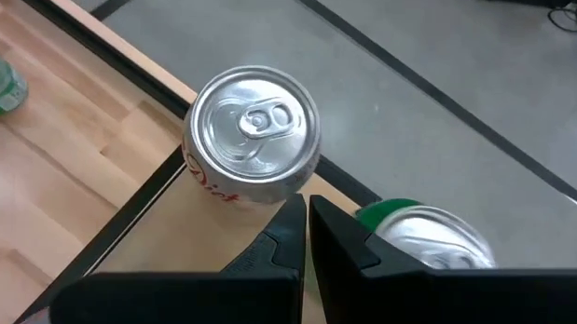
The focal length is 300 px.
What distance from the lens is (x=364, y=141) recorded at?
4.544ft

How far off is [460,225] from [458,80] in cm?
173.2

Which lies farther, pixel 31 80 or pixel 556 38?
pixel 556 38

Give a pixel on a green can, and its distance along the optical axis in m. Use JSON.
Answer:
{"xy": [421, 229], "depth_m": 0.126}

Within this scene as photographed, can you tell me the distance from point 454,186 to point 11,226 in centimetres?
151.5

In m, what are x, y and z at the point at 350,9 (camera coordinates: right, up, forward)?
(0.332, 0.811, 1.599)

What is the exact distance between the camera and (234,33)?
56.16 inches

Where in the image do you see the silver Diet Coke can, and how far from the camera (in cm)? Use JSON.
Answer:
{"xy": [252, 146], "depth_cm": 12.3}

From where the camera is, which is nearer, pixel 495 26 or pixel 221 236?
pixel 221 236

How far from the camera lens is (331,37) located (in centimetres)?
151.9

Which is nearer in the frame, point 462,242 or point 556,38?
point 462,242

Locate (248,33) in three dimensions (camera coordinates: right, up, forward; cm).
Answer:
(-19.2, 61.5, 144.0)

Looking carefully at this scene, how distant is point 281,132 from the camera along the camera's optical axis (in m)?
0.126

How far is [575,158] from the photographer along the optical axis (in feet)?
5.112

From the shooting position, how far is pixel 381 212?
137 millimetres

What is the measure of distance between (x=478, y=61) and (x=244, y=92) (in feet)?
6.293

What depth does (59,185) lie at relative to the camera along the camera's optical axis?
0.348m

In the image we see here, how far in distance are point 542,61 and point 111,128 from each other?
220.9 centimetres

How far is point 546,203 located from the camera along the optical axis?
1.456 metres
